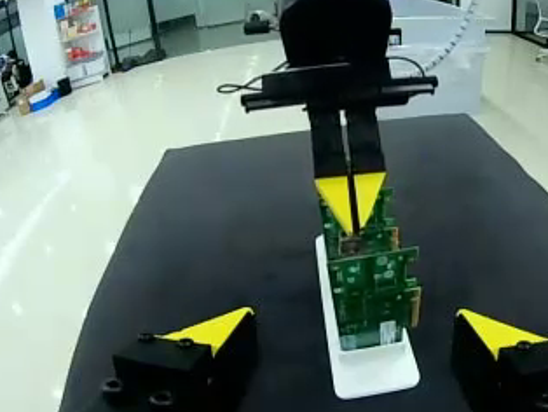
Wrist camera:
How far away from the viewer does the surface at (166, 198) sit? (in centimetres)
64.7 centimetres.

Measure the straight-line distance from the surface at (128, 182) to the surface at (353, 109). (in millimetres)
2470 millimetres.

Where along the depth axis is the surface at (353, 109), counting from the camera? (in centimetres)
24.2 centimetres.

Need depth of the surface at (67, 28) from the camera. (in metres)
4.780 metres.

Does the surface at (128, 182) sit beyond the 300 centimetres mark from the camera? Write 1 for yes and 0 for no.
0

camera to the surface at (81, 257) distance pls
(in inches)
73.9 inches.

